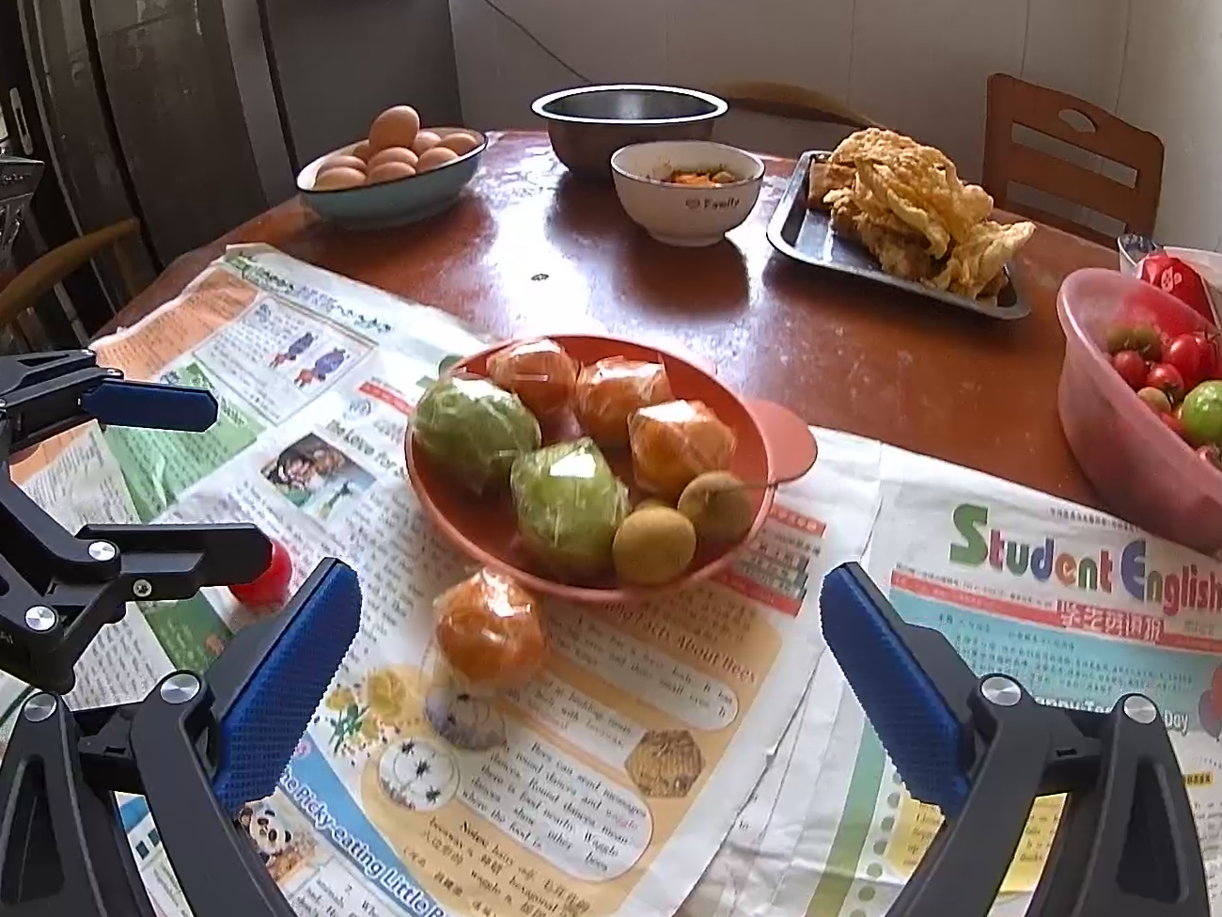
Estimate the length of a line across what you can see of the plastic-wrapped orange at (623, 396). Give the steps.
Actual span ≈ 3.8 cm
Opposite edges: (623, 358), (623, 443)
Span in the image = 443 - 358 = 85 px
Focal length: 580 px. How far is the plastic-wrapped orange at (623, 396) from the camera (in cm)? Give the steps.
Depth = focal length · actual span / span in the image = 580 · 3.8 / 85 = 25.9 cm
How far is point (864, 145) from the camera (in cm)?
38.4
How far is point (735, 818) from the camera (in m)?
0.142
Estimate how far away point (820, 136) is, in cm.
105.8
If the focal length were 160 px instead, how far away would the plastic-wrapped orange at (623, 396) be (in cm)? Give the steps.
Depth = focal length · actual span / span in the image = 160 · 3.8 / 85 = 7.2 cm
